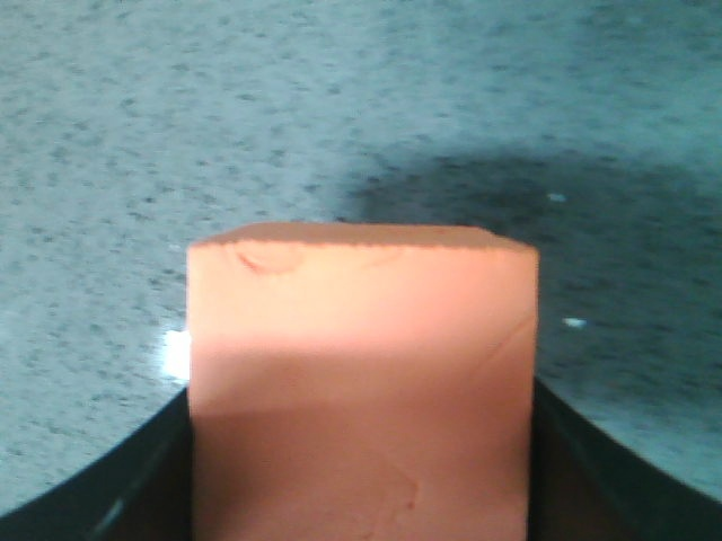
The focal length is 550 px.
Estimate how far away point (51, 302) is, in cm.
19.1
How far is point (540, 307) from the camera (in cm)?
16.0
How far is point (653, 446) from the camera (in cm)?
15.6
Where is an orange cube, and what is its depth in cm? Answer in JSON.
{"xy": [359, 384], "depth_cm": 8.2}
